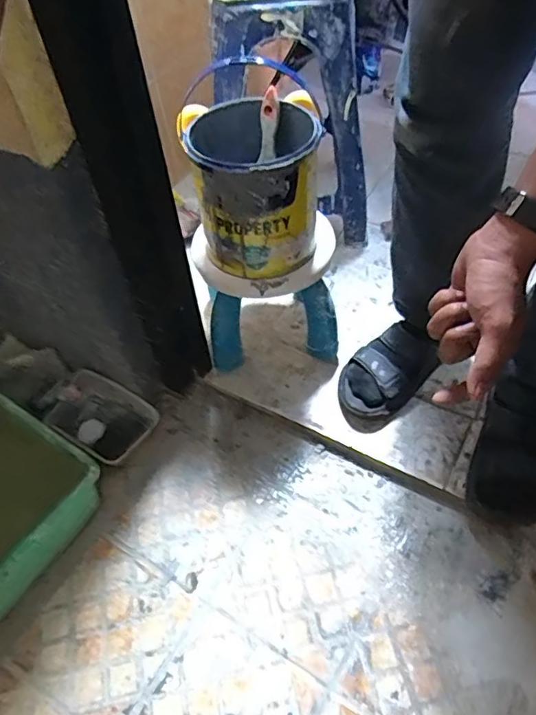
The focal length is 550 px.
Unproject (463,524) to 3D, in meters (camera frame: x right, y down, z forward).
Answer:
(0.284, 0.243, 0.795)

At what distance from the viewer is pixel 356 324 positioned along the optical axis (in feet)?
3.38

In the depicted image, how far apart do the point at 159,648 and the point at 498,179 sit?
0.75 metres

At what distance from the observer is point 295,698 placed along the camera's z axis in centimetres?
68.4

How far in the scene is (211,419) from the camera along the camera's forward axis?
0.94 m

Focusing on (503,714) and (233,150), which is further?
(233,150)

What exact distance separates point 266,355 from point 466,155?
48.7 centimetres

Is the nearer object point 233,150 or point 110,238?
point 110,238

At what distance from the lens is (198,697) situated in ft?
2.26

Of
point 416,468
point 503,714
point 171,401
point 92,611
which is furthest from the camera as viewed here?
point 171,401

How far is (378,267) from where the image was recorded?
1110 millimetres

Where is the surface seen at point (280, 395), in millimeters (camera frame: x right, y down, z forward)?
(21, 65, 936)

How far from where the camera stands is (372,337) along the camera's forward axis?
1.01 m

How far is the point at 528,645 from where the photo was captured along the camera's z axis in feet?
2.26

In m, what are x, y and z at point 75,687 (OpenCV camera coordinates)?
(-0.243, 0.415, 0.688)

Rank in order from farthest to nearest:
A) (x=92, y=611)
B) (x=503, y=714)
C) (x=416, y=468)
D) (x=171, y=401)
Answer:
1. (x=171, y=401)
2. (x=416, y=468)
3. (x=92, y=611)
4. (x=503, y=714)

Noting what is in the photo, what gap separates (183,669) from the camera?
0.71m

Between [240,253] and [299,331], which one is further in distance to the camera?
[299,331]

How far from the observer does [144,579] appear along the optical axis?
78.5cm

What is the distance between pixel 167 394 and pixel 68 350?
182 millimetres

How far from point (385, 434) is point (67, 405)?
1.724 feet

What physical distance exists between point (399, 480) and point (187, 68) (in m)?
1.00

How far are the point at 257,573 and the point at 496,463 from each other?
1.247 ft
